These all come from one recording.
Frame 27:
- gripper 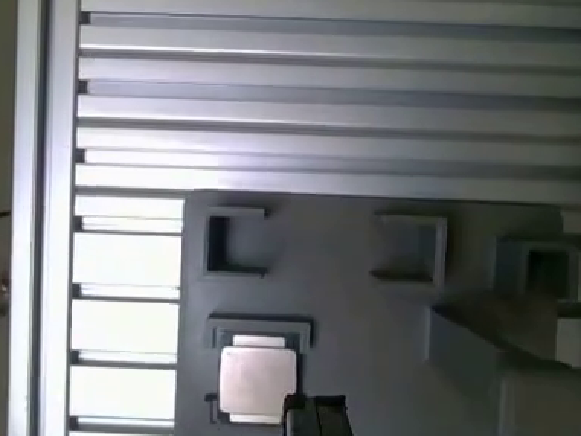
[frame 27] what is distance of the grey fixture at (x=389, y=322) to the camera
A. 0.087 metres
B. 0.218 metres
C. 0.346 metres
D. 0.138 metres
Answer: C.
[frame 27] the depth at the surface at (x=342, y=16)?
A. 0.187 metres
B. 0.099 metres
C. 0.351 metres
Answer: C.
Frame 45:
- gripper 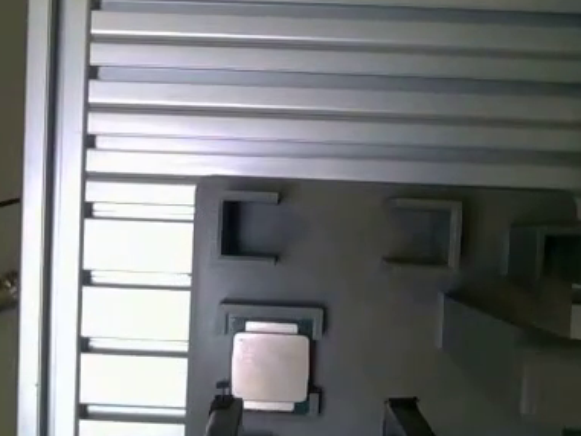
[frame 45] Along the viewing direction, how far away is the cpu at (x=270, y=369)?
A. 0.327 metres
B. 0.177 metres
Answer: A.
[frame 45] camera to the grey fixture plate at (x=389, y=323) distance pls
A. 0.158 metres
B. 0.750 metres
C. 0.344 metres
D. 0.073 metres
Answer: C.
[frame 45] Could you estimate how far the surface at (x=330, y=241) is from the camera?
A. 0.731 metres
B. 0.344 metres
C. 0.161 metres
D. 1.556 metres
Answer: B.
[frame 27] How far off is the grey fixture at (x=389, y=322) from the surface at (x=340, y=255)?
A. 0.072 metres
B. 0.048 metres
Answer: B.
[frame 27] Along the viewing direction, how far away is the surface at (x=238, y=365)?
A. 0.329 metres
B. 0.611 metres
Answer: A.
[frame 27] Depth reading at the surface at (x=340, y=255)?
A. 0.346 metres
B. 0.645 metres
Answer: A.
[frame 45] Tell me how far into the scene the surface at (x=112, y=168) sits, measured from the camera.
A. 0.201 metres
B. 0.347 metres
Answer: B.
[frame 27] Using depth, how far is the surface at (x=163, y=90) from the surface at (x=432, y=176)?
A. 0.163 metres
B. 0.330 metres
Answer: A.
